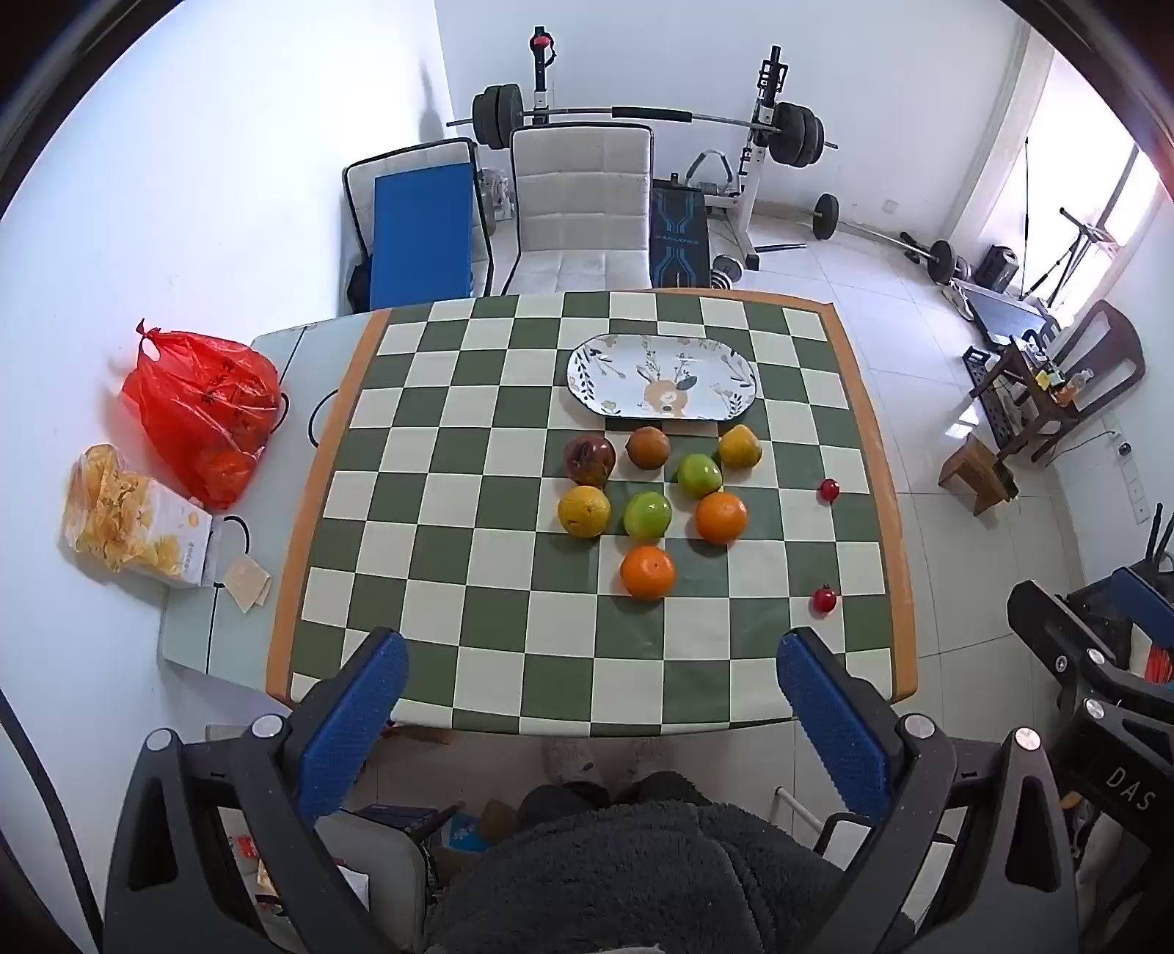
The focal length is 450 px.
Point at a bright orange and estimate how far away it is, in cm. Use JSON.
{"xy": [721, 516], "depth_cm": 51.9}
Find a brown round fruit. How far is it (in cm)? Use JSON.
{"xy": [648, 448], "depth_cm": 55.4}
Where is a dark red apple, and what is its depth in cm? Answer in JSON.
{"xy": [588, 458], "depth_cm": 53.6}
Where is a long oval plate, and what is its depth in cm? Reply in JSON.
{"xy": [661, 376], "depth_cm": 65.1}
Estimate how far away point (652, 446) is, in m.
0.553
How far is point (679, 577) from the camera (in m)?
0.534
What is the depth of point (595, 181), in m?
1.065
